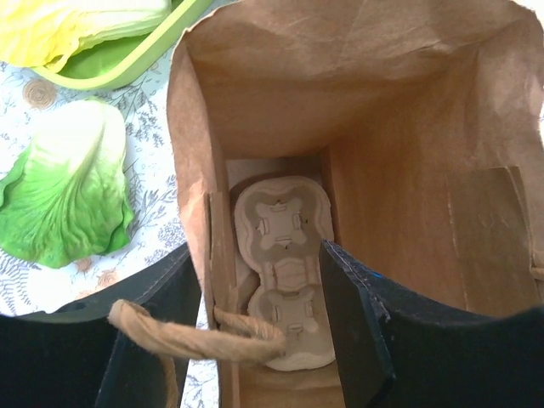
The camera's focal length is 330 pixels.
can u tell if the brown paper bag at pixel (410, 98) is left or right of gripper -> Right.
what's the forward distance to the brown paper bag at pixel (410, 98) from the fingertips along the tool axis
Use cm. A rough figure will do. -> 8 cm.
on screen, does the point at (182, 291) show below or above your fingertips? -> Below.
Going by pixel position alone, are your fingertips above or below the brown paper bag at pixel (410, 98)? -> Below.
